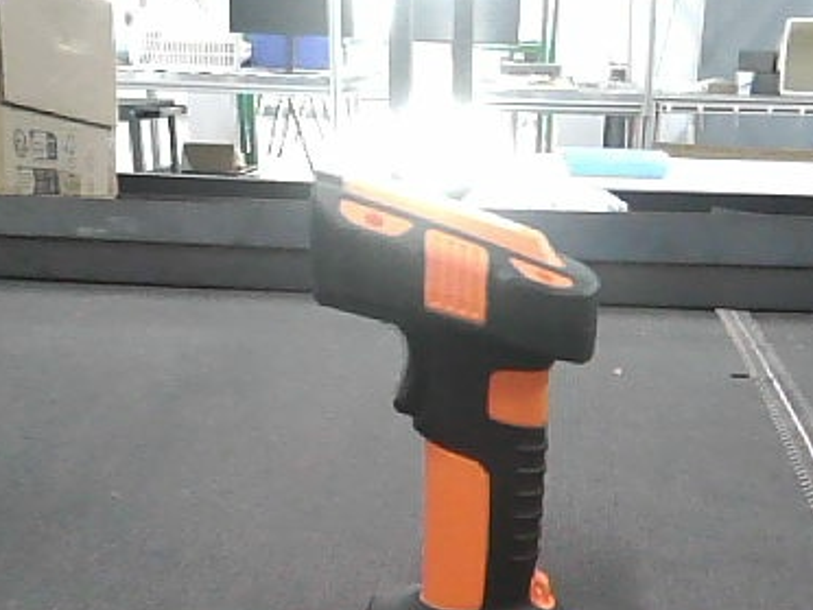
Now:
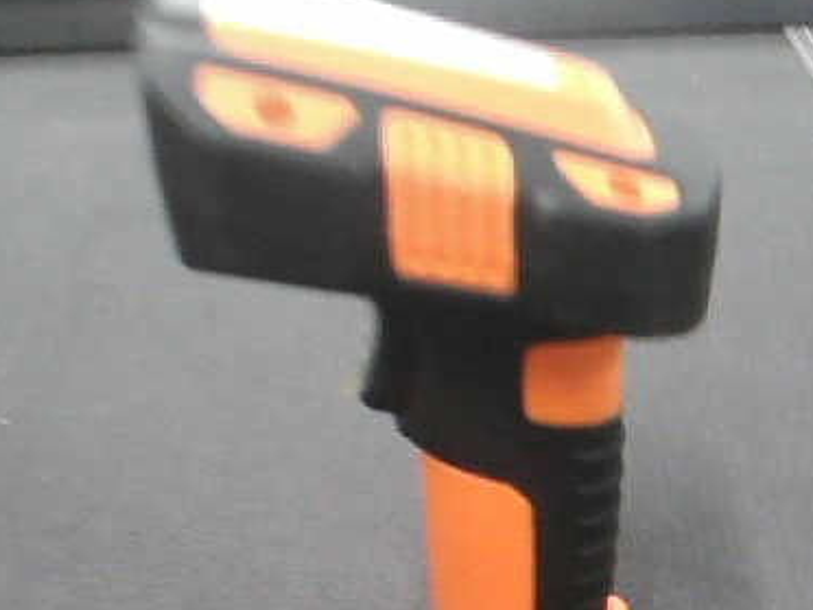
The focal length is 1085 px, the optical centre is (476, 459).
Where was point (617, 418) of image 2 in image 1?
[542, 428]
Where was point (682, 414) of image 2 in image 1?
[605, 520]
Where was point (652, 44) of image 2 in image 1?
[612, 311]
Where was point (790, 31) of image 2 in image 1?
[720, 311]
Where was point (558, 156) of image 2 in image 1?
[512, 259]
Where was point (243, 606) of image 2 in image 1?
[286, 598]
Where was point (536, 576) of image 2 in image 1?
[488, 530]
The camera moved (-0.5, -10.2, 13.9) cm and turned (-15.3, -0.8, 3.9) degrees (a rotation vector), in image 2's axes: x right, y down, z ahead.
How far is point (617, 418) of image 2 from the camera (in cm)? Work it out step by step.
Same point in image 1: (542, 428)
Lens distortion: small
Without the rotation = (542, 428) rotated by (15.3, 0.8, -3.9) degrees = (548, 123)
Parallax in y = 123 - 418 = -295 px
Pixels from centre = 123 - 459 = -336 px
Depth = (focal length * move down - pixels from centre * move ahead) / parallax = (1085 * (-10.2) - (-336) * 13.9) / (-295) = (-11067 - (-4670.4)) / (-295) = -6396.6 / (-295) = 21.7 cm
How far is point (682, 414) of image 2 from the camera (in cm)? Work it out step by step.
Same point in image 1: (605, 520)
Lens distortion: small
Without the rotation = (605, 520) rotated by (15.3, 0.8, -3.9) degrees = (617, 217)
Parallax in y = 217 - 414 = -197 px
Pixels from centre = 217 - 459 = -242 px
Depth = (focal length * move down - pixels from centre * move ahead) / parallax = (1085 * (-10.2) - (-242) * 13.9) / (-197) = (-11067 - (-3363.8)) / (-197) = -7703.2 / (-197) = 39.1 cm
